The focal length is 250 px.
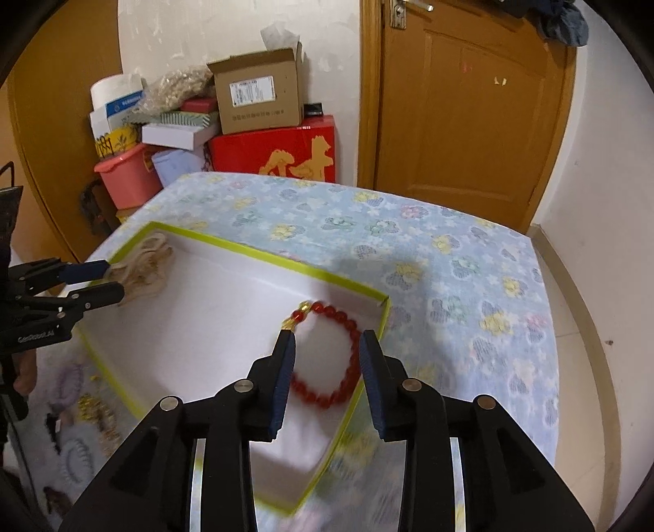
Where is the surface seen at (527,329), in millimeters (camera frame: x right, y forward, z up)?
(183, 170, -50)

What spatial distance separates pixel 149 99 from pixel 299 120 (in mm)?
472

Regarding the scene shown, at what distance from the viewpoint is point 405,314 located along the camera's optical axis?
7.56 inches

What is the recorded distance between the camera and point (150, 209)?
327 mm

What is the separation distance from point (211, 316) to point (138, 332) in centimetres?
7.9

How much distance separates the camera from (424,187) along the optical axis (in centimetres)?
89.7

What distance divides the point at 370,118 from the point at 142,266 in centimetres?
81.0

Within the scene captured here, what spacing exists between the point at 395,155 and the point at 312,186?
2.064 ft

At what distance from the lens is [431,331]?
0.590 ft

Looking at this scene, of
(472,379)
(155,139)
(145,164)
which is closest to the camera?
(472,379)

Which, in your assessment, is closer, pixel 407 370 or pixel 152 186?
pixel 407 370

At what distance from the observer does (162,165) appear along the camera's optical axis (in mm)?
599

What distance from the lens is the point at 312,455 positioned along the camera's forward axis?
0.404ft

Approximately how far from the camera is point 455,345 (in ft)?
0.56

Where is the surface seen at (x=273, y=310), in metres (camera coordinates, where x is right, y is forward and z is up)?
(-0.042, 0.195, -0.029)

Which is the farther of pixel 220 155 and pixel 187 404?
pixel 220 155

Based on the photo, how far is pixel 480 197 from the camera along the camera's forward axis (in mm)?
900

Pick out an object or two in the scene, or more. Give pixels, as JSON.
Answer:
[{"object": "red bead bracelet", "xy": [327, 359]}]
